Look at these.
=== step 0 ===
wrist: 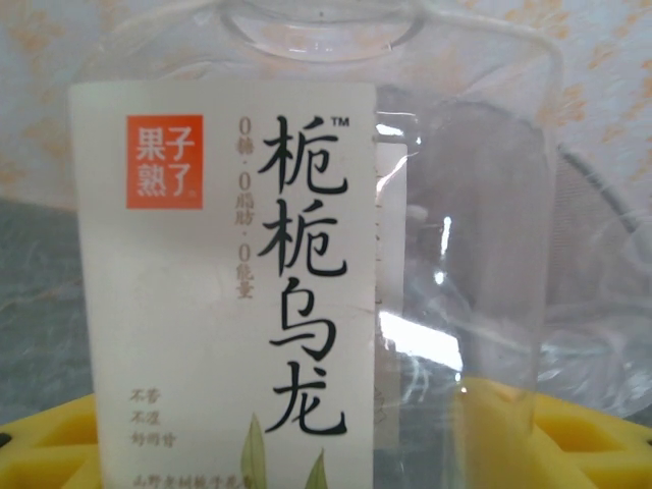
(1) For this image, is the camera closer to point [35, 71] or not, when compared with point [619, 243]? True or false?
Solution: False
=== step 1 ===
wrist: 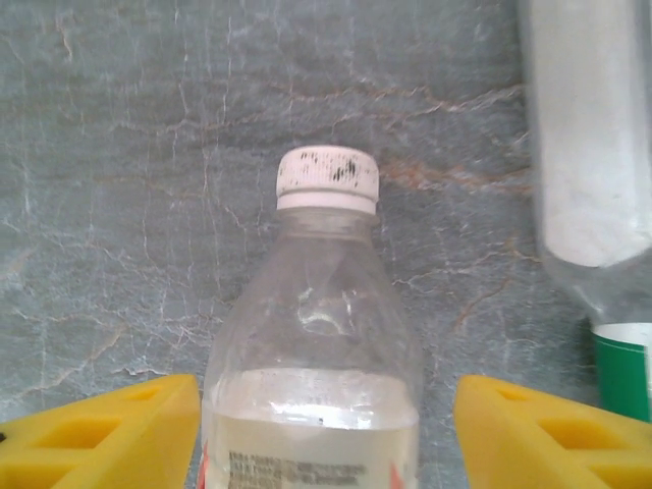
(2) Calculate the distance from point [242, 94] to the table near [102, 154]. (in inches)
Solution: 2.5 in
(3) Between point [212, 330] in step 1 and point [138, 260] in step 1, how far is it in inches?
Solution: 1.6 in
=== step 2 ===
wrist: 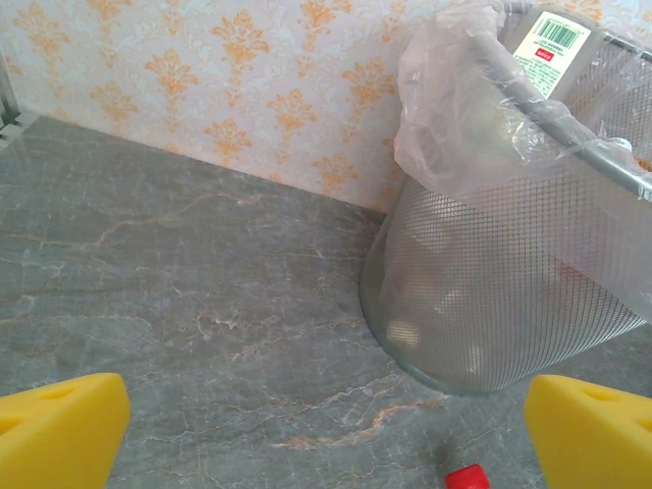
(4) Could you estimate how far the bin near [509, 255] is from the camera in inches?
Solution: 10.2 in
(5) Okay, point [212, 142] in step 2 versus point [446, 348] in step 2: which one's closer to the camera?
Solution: Point [446, 348] in step 2
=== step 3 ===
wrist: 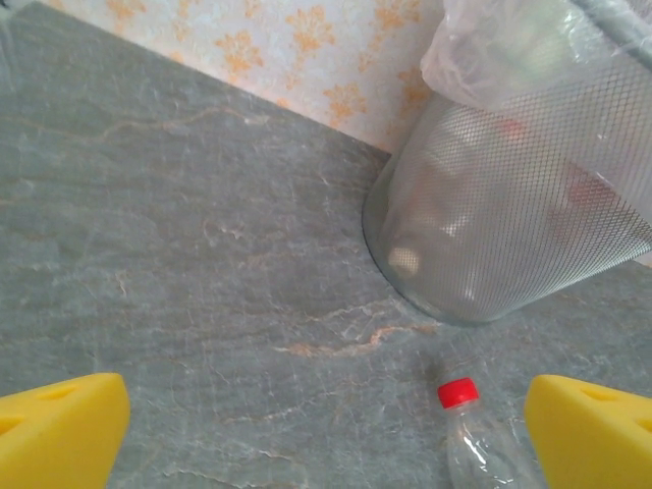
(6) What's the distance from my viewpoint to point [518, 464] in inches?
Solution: 13.7 in
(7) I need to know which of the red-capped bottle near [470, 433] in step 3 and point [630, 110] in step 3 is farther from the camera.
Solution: The red-capped bottle near [470, 433] in step 3
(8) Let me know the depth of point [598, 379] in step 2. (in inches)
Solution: 18.3 in
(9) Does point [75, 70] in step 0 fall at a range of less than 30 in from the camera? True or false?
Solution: True
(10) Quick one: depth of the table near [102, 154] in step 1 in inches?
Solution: 6.4 in
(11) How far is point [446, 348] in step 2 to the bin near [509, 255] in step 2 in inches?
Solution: 5.2 in
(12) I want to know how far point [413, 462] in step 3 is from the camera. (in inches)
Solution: 12.8 in
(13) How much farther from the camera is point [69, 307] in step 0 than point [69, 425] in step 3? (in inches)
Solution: 13.9 in
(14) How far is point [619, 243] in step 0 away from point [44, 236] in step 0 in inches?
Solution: 22.6 in
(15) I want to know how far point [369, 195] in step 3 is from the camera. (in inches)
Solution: 18.3 in
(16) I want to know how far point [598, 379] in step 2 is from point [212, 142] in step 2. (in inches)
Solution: 21.6 in
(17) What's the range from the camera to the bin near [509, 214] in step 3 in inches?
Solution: 11.8 in
